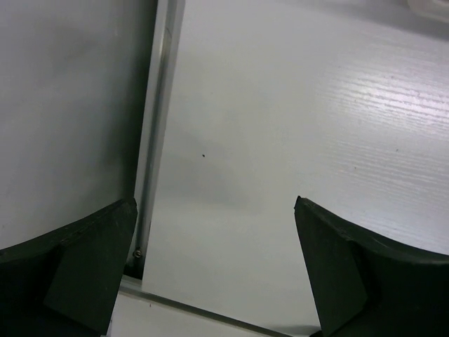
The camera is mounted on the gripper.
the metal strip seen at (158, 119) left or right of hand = left
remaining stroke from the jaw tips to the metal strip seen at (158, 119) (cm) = 12.3
